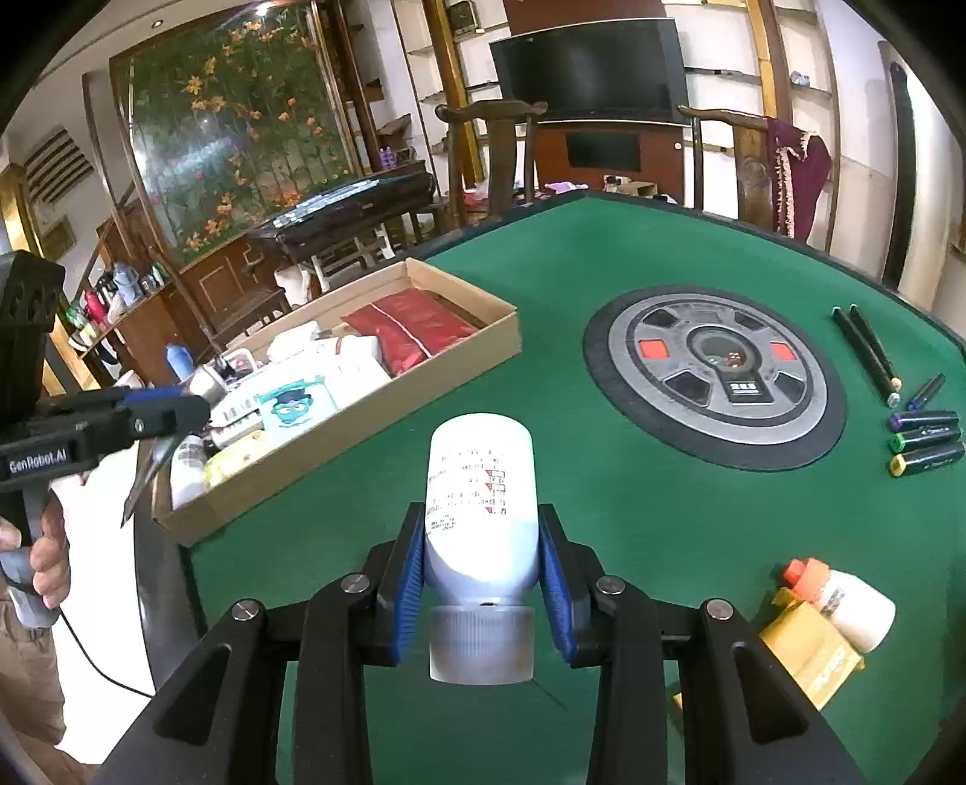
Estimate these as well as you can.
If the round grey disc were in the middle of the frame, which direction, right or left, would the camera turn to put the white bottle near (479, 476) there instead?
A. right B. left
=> B
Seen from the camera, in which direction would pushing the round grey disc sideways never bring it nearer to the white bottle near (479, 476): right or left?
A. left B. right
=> B
